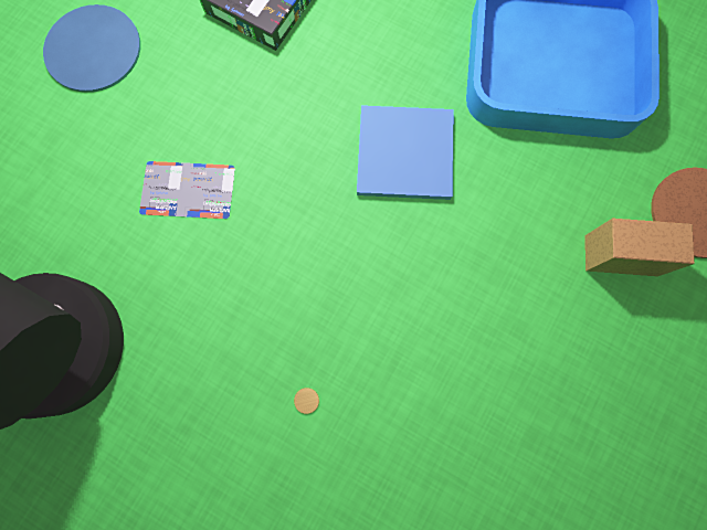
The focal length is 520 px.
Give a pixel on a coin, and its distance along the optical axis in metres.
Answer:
(306, 400), 0.456 metres

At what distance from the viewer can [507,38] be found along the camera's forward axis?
52.7 centimetres

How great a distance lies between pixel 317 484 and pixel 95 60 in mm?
462

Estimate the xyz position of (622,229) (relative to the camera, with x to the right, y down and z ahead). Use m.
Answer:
(0.221, -0.030, 0.430)

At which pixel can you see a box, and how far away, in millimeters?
[639, 247], 427 millimeters

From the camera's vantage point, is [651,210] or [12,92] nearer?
[651,210]

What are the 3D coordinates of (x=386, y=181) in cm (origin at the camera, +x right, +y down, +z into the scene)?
(3.1, -7.8, 49.1)

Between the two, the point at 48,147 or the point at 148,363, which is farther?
the point at 48,147

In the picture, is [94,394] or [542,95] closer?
[94,394]

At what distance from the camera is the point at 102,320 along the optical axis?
0.44 meters

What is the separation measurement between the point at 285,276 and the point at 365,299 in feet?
0.25

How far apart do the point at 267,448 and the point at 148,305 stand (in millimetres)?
168

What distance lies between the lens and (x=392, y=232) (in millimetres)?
489

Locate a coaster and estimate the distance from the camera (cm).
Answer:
(92,48), 52.9 cm

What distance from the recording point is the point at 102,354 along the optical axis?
0.43m

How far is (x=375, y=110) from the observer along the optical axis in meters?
0.51

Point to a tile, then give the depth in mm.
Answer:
(405, 152), 497 mm

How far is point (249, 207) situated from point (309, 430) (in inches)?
8.34

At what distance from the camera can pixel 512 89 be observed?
515 mm

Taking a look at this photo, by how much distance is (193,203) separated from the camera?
0.50 metres

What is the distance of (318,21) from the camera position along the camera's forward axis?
53.7cm
